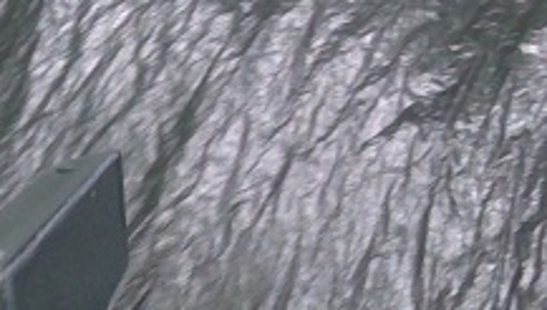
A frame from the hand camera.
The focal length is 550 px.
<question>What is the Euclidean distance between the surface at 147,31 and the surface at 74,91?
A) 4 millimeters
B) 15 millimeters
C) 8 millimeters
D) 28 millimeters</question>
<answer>D</answer>
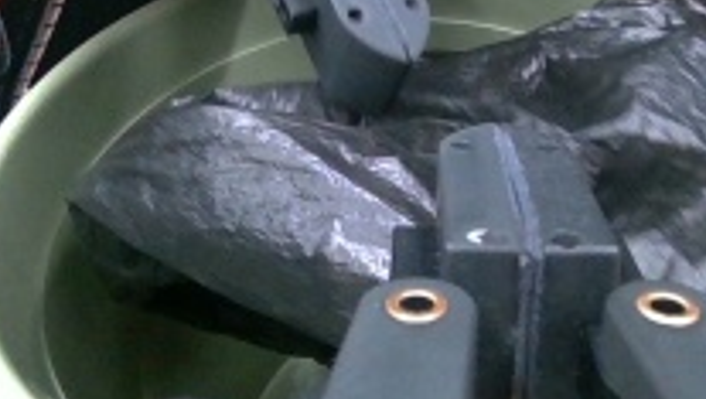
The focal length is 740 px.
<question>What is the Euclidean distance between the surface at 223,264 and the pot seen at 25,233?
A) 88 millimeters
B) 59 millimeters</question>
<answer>A</answer>
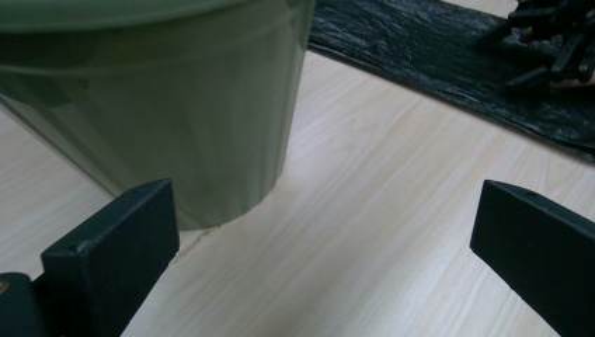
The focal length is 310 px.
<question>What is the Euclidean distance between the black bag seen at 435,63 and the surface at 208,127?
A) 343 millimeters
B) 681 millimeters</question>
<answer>A</answer>
